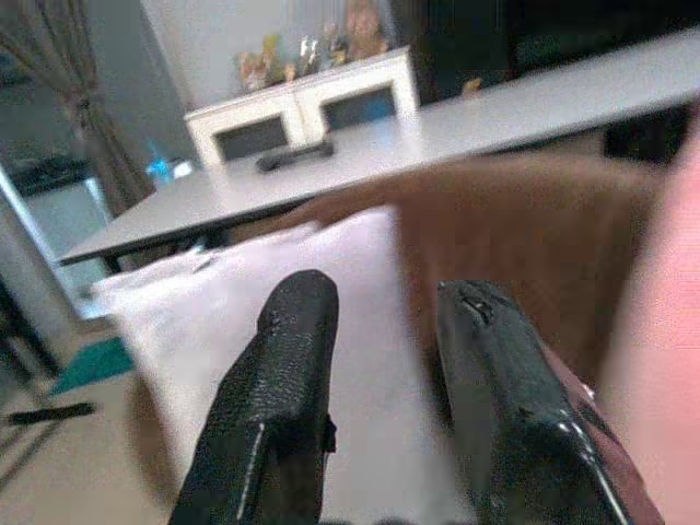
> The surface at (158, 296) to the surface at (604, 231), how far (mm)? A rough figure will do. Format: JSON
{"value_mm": 503}
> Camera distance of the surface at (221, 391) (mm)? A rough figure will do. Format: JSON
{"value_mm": 64}
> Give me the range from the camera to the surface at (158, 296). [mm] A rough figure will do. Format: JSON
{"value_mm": 364}
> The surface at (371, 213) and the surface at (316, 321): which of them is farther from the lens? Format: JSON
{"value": "surface at (371, 213)"}
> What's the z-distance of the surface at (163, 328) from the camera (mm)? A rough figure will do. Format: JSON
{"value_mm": 354}
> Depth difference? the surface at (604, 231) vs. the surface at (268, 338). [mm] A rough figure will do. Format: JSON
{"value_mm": 470}
